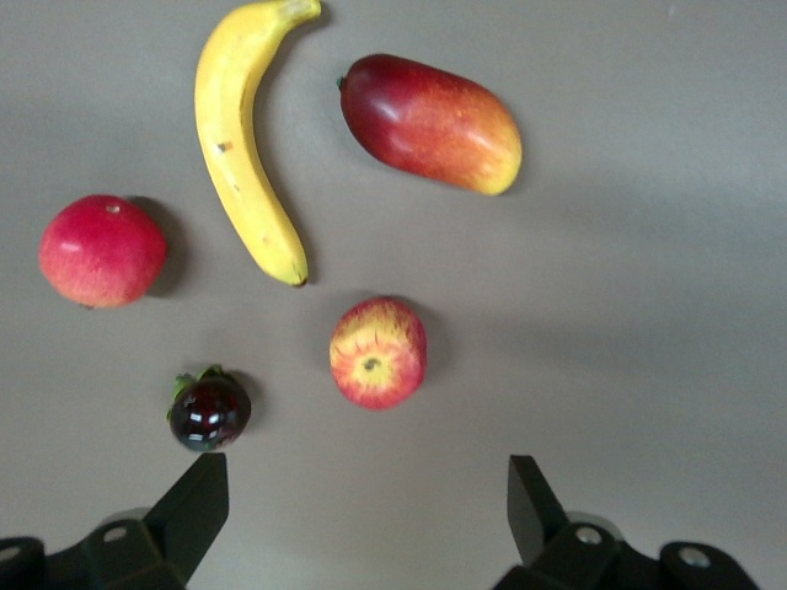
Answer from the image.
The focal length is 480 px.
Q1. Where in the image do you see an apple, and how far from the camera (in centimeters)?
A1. (378,354), 31.3 cm

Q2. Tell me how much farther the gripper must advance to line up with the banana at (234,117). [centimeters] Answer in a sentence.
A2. The approach-axis offset between the TCP and the banana at (234,117) is 15.9 cm.

